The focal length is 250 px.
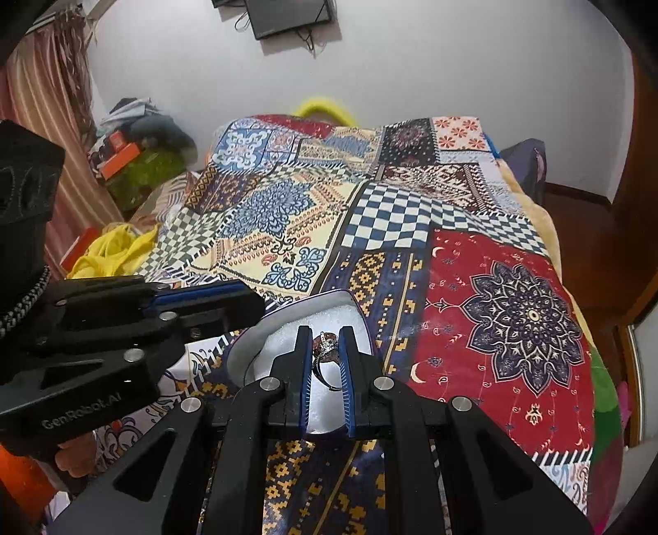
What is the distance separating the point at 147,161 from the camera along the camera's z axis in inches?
47.79

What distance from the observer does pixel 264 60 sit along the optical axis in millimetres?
971

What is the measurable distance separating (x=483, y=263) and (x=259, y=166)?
19.43 inches

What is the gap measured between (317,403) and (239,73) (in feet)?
5.103

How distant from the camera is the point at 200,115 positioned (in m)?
1.263

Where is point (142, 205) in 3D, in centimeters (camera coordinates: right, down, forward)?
(-87.7, -32.8, 100.5)

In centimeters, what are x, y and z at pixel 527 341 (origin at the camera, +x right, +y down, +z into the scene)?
(14.5, 4.8, 12.9)

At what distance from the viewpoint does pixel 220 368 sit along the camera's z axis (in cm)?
19.0

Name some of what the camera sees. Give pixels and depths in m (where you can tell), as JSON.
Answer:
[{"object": "stone-set ring", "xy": [325, 350]}, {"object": "white-lined box", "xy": [329, 307], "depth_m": 0.174}, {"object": "quilt", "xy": [493, 313], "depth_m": 0.153}]

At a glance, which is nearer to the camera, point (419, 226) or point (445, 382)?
point (445, 382)

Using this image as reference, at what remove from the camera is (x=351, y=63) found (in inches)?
36.50

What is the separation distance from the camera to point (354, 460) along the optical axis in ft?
0.383

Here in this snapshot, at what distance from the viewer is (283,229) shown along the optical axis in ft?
0.932

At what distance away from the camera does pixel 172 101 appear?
1186mm

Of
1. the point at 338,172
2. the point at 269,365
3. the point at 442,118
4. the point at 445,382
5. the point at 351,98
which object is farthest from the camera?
the point at 351,98

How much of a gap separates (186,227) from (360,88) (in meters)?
1.107

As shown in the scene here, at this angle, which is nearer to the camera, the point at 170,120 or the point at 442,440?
the point at 442,440

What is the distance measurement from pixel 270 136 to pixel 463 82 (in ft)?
3.492
